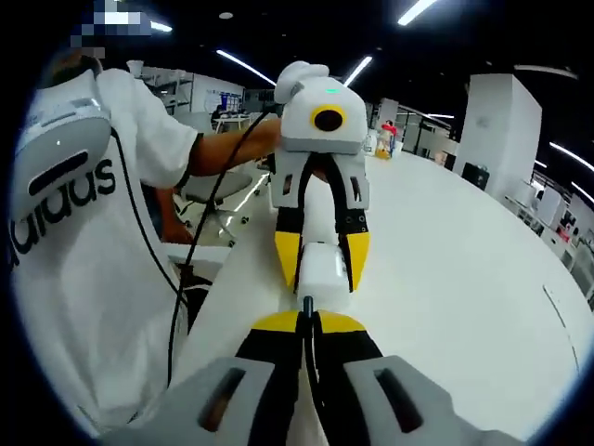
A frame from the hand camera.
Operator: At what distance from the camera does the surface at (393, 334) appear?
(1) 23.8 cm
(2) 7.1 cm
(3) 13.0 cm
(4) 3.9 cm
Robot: (3) 13.0 cm
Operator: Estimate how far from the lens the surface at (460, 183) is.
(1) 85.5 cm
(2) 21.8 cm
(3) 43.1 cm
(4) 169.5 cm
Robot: (1) 85.5 cm
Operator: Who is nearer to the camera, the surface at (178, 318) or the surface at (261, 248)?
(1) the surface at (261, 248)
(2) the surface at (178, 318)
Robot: (1) the surface at (261, 248)
